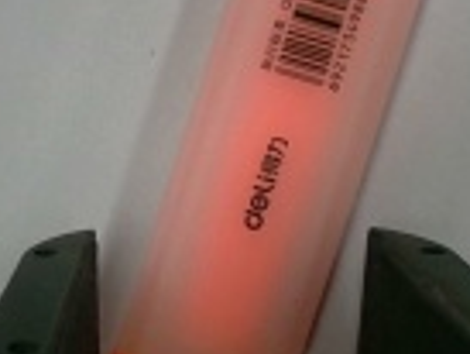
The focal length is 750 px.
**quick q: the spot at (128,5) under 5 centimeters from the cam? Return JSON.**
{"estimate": false}

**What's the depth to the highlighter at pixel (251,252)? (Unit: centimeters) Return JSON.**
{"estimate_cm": 9.9}

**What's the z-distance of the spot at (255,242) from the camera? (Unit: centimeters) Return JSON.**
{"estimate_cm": 9.9}

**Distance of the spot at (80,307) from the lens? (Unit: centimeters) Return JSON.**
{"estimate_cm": 8.9}

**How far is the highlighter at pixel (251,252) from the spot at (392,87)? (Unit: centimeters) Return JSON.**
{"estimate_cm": 3.6}

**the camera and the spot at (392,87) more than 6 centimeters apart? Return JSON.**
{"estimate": true}

